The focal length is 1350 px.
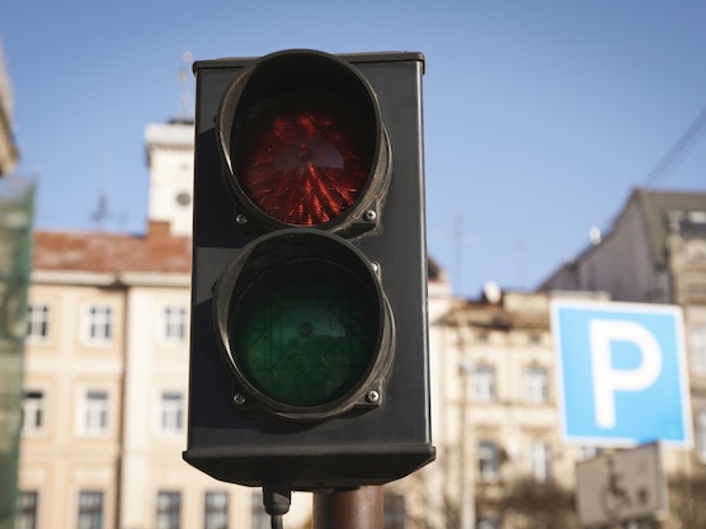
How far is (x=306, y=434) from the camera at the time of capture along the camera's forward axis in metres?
2.43

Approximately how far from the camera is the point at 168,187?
53.3 meters

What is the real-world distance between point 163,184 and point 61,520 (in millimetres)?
15413

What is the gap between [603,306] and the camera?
29.3 feet

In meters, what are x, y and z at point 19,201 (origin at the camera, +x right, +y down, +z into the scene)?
(-7.33, -1.40, 29.77)

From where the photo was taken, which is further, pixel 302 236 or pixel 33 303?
pixel 33 303

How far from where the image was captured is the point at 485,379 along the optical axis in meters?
47.5

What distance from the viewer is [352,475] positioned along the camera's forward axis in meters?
2.45

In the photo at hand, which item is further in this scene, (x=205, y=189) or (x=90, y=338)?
(x=90, y=338)

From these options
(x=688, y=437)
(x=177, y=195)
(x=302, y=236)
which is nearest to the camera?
(x=302, y=236)

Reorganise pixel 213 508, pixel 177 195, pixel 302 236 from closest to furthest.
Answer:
pixel 302 236
pixel 213 508
pixel 177 195

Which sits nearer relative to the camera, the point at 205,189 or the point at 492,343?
the point at 205,189

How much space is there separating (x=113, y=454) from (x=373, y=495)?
4232 cm

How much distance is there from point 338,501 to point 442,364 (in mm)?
44513

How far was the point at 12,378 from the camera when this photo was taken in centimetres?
2860

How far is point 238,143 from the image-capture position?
2673mm

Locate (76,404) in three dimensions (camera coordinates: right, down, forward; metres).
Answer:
(-9.03, 4.56, 44.21)

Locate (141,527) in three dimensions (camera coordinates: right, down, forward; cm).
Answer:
(-669, 832, 4280)

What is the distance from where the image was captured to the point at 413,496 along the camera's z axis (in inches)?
1719

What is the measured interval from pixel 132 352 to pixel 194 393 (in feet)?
141

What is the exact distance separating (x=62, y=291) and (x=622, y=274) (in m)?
21.7

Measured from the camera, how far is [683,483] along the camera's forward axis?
43.3 metres

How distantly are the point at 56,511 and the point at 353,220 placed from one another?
139 feet
